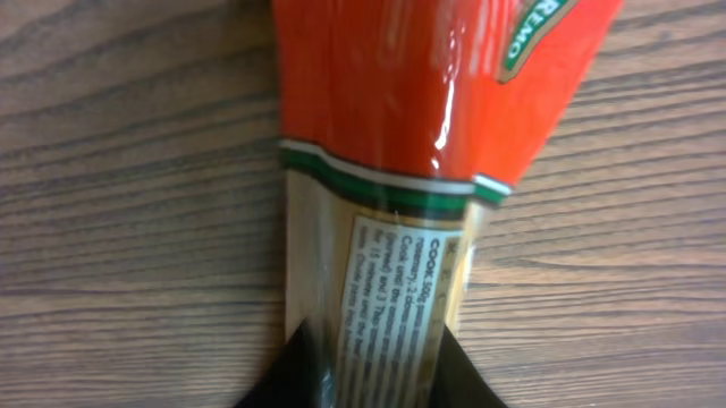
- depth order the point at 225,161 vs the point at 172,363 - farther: point at 172,363
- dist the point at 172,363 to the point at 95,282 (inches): 2.2
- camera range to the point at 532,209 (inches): 6.7
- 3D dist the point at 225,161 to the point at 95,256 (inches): 2.8
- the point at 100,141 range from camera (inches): 5.4
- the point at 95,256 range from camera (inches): 6.1
